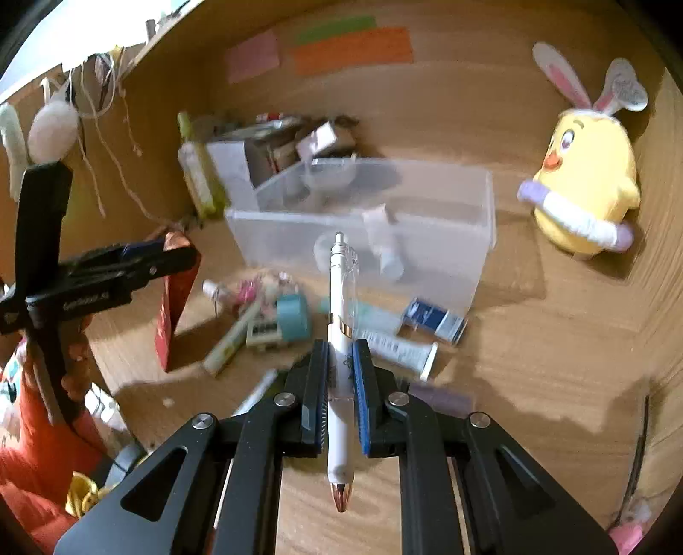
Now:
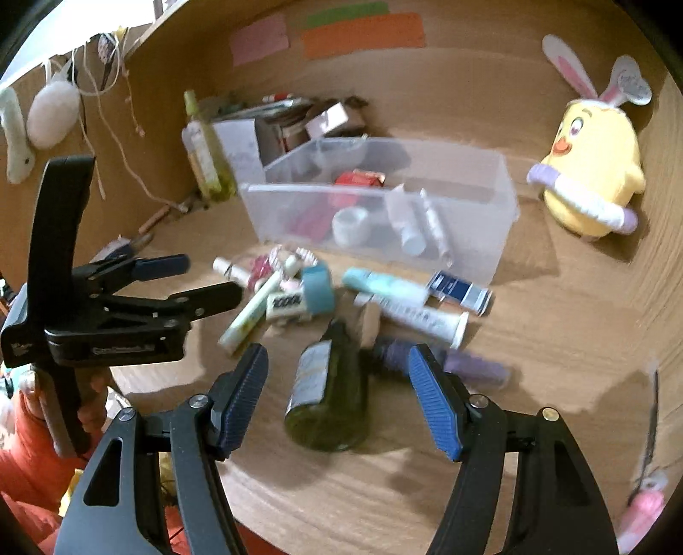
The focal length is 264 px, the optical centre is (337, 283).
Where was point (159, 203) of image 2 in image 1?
[156, 222]
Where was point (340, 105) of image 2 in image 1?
[328, 125]
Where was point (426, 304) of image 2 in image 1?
[398, 334]
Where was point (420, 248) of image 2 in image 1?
[398, 273]
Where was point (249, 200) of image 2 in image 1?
[235, 227]
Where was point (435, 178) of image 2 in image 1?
[422, 196]
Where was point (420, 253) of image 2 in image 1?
[398, 279]
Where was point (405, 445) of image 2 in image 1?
[361, 469]
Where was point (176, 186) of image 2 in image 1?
[174, 205]
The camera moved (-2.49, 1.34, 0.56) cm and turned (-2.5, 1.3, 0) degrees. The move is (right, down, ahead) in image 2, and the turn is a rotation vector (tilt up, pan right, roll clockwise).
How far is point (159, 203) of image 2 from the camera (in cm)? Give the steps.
Match in image 1: (156, 222)
Lens distortion: too large to triangulate
Estimated depth ≈ 43.6 cm
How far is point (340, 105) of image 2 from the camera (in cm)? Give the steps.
Match in image 1: (328, 125)
Lens distortion: too large to triangulate
Estimated depth ≈ 33.2 cm
